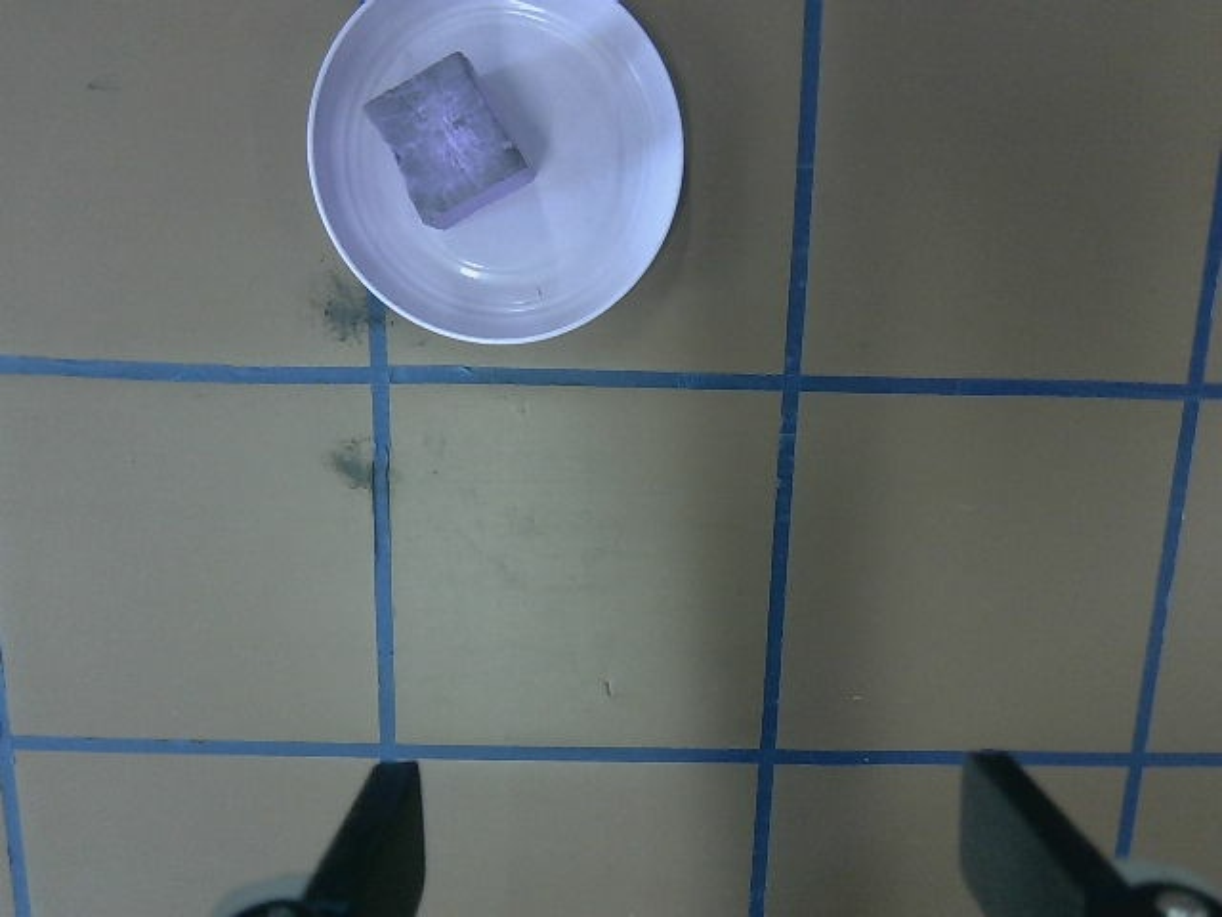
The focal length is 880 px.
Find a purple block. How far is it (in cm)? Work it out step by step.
Location: (461, 163)
Edge pixels: (400, 169), (493, 116)
Size in pixels = √((493 − 400)² + (169 − 116)²) = 107 px
True size ≈ 5.2 cm
Distance from the camera = focal length × true size / size in pixels = 880 × 5.2 / 107 = 42.8 cm
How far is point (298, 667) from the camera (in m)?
0.548
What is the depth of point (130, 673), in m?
0.547
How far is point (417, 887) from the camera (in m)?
0.142
